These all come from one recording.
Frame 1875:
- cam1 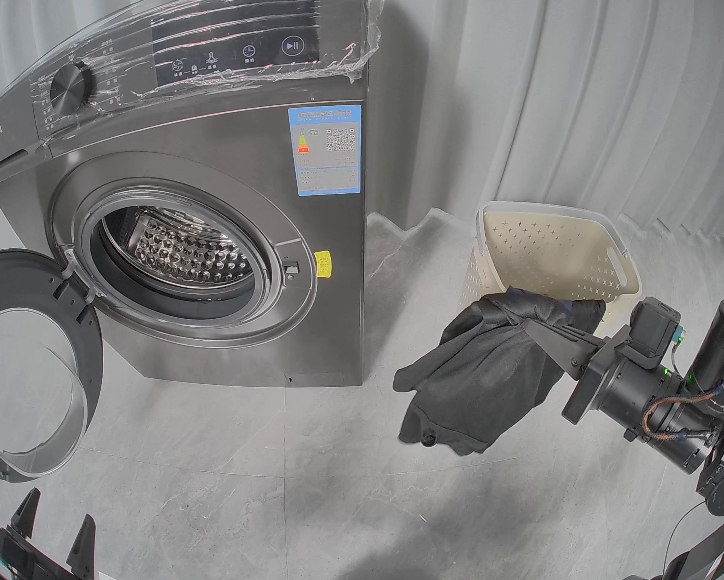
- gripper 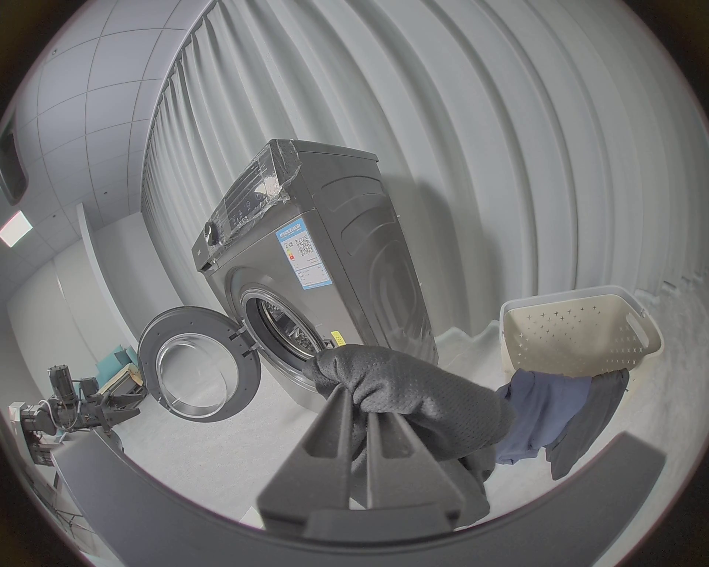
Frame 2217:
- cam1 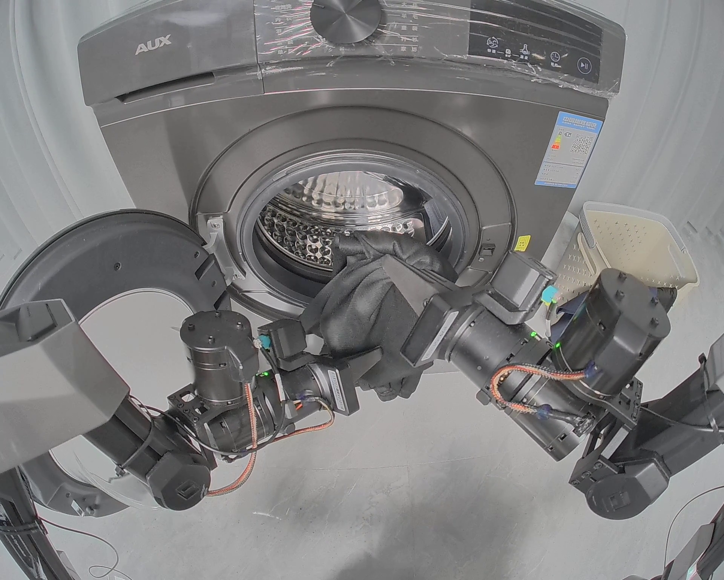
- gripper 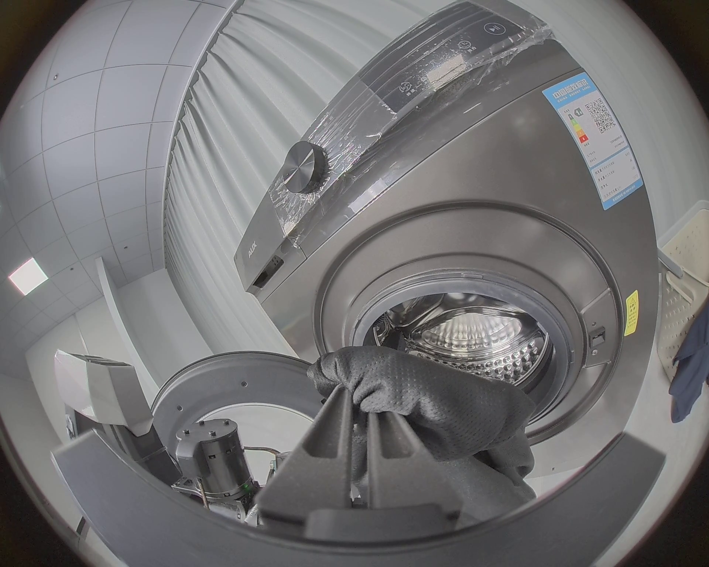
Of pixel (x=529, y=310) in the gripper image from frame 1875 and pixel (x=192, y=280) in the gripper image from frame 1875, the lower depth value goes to pixel (x=529, y=310) in the gripper image from frame 1875.
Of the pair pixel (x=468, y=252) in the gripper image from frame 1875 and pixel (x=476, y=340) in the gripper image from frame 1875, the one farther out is pixel (x=476, y=340) in the gripper image from frame 1875.
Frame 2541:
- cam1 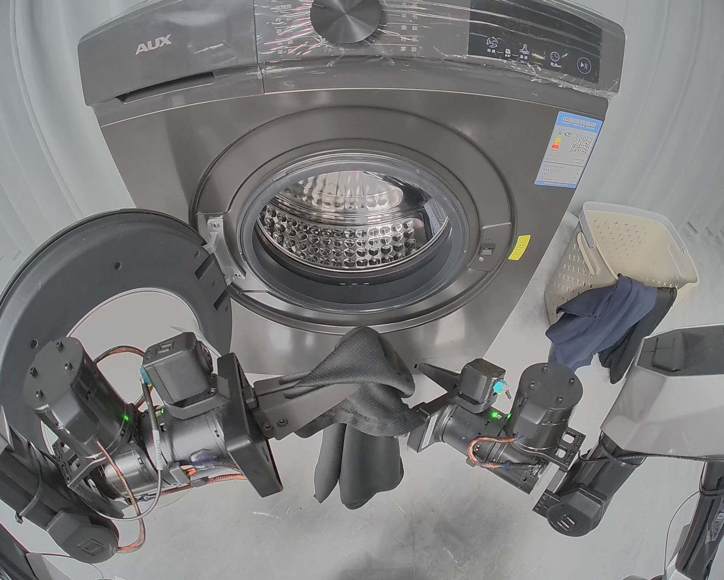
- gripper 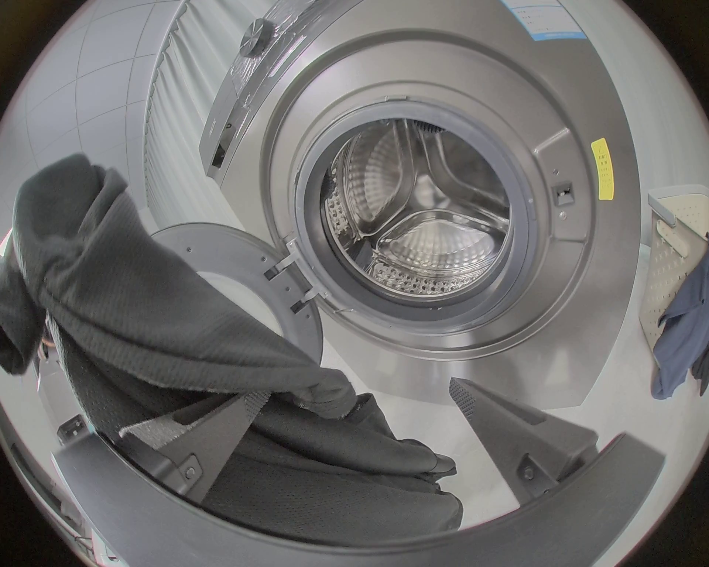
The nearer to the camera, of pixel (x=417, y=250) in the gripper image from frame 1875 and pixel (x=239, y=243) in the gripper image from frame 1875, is pixel (x=239, y=243) in the gripper image from frame 1875.
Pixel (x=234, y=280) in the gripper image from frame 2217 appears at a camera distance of 1439 millimetres.
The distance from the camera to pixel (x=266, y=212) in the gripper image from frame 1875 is 282 millimetres.
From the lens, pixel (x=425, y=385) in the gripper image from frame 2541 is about 400 millimetres away.
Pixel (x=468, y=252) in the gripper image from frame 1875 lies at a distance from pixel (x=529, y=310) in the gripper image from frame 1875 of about 314 millimetres.
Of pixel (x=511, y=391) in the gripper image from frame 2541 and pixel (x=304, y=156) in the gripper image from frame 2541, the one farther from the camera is pixel (x=511, y=391) in the gripper image from frame 2541.
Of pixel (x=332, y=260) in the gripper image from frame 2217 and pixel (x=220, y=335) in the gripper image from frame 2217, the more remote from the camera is pixel (x=220, y=335) in the gripper image from frame 2217.
